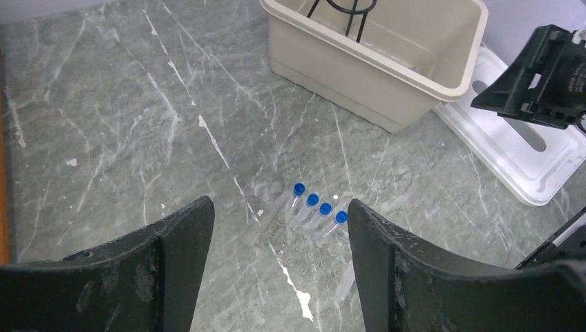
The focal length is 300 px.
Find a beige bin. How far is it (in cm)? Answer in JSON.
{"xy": [359, 90], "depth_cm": 43.3}
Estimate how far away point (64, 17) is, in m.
0.481
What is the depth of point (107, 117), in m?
0.427
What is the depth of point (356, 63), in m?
0.384
